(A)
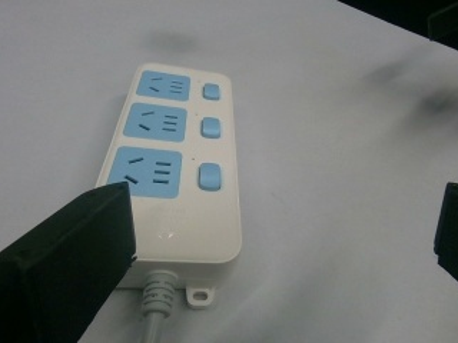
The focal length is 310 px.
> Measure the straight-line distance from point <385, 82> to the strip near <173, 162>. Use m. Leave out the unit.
0.288
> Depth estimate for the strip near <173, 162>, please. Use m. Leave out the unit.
0.178
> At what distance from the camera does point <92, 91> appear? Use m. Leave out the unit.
0.260
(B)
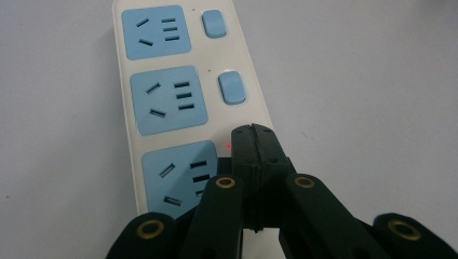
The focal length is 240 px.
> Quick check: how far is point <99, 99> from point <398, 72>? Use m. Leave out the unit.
0.214
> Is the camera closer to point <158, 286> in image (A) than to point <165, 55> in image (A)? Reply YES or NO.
YES
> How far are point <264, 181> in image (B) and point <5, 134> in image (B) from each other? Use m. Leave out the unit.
0.152
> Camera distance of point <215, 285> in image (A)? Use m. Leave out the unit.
0.151
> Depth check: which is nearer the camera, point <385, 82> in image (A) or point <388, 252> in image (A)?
point <388, 252> in image (A)
